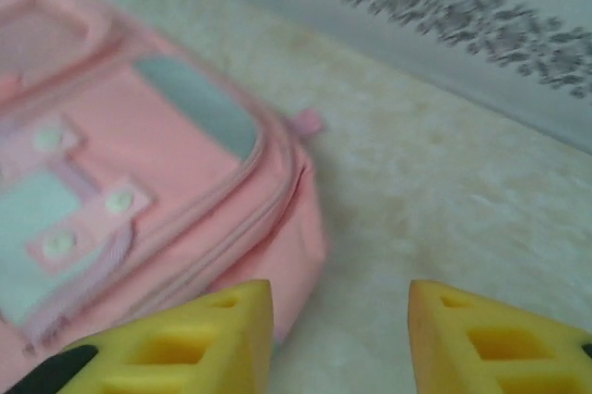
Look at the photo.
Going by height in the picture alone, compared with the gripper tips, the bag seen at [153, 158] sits higher.
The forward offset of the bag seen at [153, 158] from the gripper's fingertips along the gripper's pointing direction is 15 centimeters.
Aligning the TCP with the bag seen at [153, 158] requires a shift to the left.
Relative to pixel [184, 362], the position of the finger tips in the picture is higher.
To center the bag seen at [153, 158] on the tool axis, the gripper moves 11 centimeters to the left and 5 centimeters down.
